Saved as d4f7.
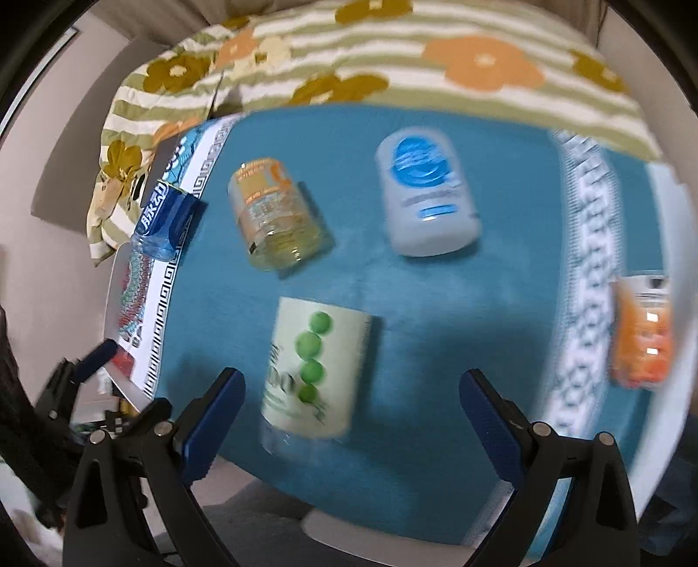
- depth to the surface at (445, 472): 0.171 metres
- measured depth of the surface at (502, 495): 0.152 metres
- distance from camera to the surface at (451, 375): 0.182 metres
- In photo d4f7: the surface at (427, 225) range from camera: 0.144 metres
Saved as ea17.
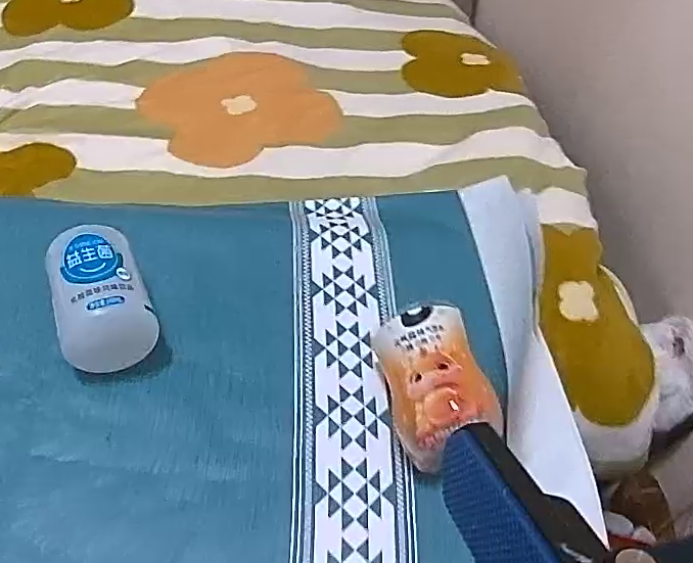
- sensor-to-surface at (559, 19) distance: 1.092 metres
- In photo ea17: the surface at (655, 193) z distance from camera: 0.885 metres
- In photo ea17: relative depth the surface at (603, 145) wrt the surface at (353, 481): 0.662 metres
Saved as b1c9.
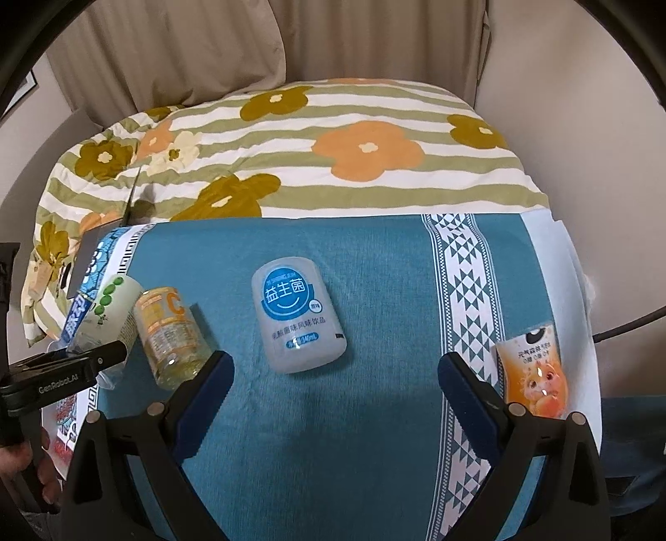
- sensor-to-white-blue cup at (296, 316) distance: 0.168 metres
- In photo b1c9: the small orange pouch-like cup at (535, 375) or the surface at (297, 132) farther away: The surface at (297, 132)
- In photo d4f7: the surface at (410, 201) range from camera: 0.146 metres
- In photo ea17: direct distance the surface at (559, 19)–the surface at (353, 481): 1.044 metres
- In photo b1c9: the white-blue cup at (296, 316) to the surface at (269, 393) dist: 0.086 metres
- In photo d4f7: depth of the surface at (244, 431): 0.226 metres
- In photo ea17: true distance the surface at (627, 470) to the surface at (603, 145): 0.590 metres
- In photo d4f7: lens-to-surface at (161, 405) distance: 0.130 metres
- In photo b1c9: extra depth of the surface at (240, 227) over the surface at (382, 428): 0.104 metres
